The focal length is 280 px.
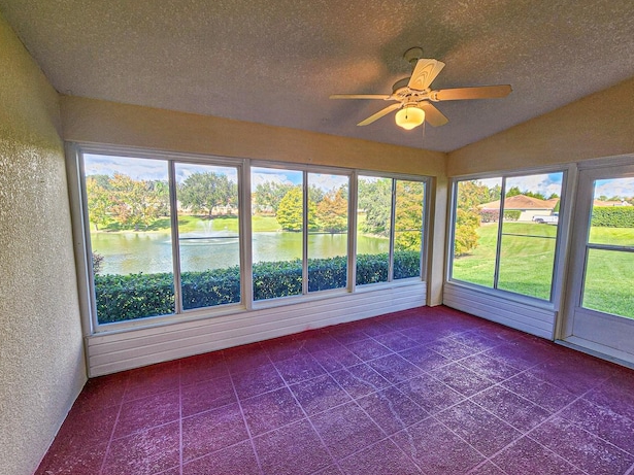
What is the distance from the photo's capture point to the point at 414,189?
463cm

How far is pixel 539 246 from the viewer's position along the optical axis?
3756 millimetres

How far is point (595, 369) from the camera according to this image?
291 centimetres

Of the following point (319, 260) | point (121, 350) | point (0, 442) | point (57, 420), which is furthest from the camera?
point (319, 260)

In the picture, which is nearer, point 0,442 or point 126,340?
point 0,442

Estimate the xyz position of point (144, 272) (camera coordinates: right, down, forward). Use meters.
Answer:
(-1.85, 0.38, 2.94)

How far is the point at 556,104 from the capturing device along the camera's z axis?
3.22m

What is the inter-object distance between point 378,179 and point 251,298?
2564 millimetres

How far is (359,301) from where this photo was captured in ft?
13.8

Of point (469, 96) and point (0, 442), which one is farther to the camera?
point (469, 96)

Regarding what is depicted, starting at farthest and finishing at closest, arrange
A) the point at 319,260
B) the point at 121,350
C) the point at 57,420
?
the point at 319,260 → the point at 121,350 → the point at 57,420

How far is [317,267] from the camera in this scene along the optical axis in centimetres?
396

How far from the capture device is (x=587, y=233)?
3.35 m

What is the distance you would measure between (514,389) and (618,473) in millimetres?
822

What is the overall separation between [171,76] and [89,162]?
1.18 metres

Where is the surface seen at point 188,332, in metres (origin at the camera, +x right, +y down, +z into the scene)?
(-1.44, 1.06, 3.06)

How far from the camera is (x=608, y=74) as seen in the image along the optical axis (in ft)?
8.84

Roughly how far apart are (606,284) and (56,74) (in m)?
5.76

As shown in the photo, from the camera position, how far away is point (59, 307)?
2.15 meters

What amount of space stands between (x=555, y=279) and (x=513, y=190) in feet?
4.28

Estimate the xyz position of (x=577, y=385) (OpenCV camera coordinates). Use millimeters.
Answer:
(2448, 1397, 2629)

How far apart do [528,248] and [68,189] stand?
536cm

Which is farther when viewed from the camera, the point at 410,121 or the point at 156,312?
the point at 156,312
